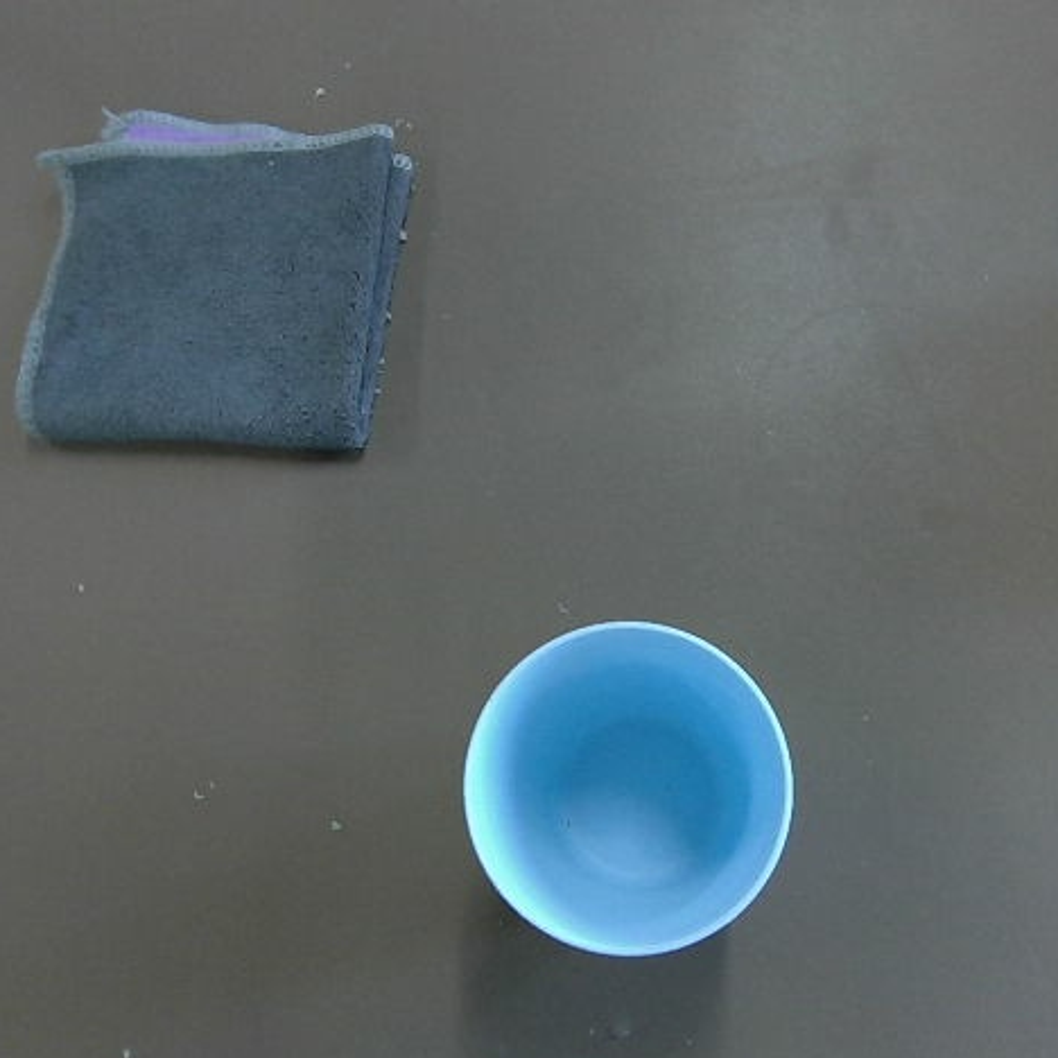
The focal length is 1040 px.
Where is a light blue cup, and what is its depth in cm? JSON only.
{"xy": [631, 778], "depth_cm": 32.3}
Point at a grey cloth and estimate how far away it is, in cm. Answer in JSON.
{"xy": [213, 310], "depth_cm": 37.1}
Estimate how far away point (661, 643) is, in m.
0.26
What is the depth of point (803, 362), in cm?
36.1
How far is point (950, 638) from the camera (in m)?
0.33
